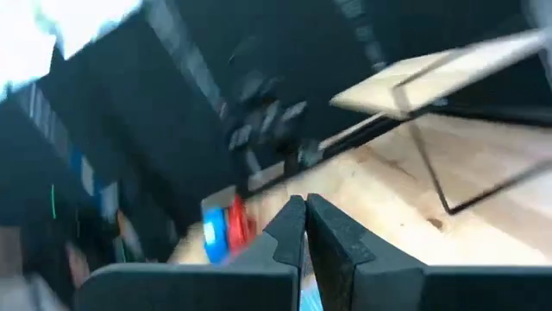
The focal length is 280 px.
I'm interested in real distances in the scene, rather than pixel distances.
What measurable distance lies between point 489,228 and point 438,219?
57 millimetres

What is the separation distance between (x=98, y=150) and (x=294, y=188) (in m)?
0.57

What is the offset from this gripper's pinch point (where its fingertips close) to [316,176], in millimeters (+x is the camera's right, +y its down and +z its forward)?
(91, 32, 600)

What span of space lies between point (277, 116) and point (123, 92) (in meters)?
0.49

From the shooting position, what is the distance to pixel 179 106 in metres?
0.81

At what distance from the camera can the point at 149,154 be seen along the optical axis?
2.680 ft

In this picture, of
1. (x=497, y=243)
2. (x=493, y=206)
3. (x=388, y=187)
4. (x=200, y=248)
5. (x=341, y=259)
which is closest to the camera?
(x=341, y=259)

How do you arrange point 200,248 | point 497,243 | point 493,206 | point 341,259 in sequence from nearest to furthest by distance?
point 341,259
point 497,243
point 493,206
point 200,248

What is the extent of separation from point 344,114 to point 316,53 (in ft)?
0.65

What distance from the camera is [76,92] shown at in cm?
77.9

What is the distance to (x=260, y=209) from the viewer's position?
0.71 m

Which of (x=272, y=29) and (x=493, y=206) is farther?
(x=272, y=29)

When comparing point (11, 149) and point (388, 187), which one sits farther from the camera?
point (11, 149)

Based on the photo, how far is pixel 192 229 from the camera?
85.8cm

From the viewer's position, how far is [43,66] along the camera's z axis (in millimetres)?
767

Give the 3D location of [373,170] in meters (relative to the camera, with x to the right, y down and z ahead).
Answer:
(0.200, 0.029, 0.583)

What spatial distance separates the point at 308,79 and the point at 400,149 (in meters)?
0.36

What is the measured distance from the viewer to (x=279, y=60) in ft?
2.66

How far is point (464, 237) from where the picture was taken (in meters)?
0.32

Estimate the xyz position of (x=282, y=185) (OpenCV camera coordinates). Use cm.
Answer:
(1.5, 7.9, 78.1)

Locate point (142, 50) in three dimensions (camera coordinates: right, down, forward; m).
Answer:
(-0.376, -0.298, 0.780)

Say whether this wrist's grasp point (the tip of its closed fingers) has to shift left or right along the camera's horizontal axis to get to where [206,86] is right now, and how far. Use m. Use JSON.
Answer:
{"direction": "left", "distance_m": 0.214}

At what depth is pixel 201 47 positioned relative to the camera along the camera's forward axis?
79.1 cm

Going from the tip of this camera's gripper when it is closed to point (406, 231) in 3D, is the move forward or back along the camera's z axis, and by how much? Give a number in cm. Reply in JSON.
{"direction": "forward", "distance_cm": 26.3}

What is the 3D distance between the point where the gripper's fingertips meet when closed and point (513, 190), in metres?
0.36

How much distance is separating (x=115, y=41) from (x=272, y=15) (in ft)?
1.45
